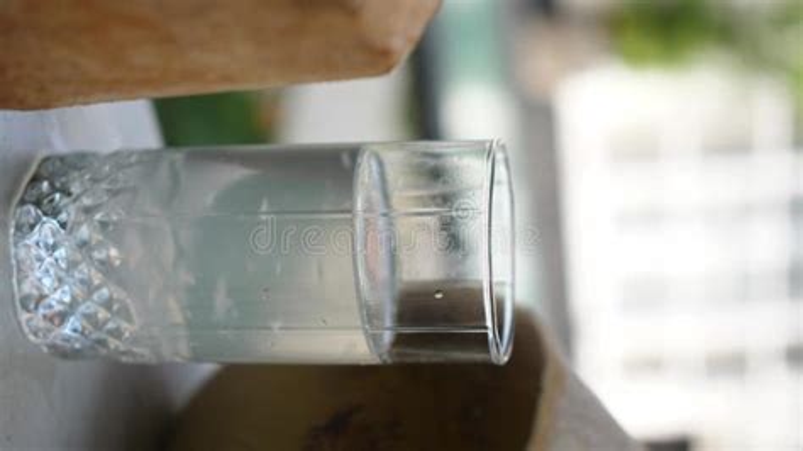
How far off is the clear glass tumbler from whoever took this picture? Approximately 20.0 inches.
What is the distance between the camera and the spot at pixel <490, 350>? Approximately 20.3 inches.
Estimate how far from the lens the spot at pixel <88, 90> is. Approximately 19.2 inches.
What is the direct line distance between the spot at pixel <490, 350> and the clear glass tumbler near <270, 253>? Approximately 2.7 inches.
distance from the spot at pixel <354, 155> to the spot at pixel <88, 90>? Approximately 3.0 inches.
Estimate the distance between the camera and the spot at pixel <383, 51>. Approximately 18.0 inches.
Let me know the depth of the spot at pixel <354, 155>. Approximately 20.1 inches.
